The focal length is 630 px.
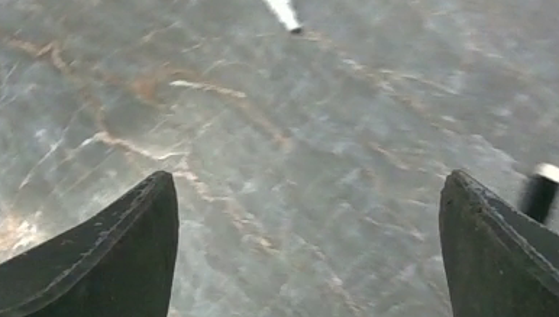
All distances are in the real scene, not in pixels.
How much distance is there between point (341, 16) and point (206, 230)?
0.114 m

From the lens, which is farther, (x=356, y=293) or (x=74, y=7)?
(x=74, y=7)

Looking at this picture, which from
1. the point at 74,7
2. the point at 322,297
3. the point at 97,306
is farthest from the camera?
the point at 74,7

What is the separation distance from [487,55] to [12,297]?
250mm

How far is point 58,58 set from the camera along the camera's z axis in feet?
0.929

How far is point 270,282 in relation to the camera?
0.267 meters

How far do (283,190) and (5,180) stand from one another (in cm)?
11.8

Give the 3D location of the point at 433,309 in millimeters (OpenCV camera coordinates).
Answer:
(65, 63, 265)

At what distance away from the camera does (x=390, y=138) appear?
277 millimetres

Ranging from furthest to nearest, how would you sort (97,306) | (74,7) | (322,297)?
(74,7), (322,297), (97,306)

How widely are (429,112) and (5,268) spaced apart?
0.218 meters

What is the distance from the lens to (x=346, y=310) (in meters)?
0.265

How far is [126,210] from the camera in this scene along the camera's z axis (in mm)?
117

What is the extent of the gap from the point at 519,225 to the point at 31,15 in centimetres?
24.9

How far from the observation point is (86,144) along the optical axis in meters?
0.277

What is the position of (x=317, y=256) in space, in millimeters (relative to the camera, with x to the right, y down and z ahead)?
(17, 41, 269)

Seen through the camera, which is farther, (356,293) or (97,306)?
(356,293)

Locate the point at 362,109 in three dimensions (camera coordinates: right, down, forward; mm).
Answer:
(38, -22, 279)

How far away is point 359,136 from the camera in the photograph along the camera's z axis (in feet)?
0.908

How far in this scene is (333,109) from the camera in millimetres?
279

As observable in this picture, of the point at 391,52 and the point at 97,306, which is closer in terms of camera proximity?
the point at 97,306

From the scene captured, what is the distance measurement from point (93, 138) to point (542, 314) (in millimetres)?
229

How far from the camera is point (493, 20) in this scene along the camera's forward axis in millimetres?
286
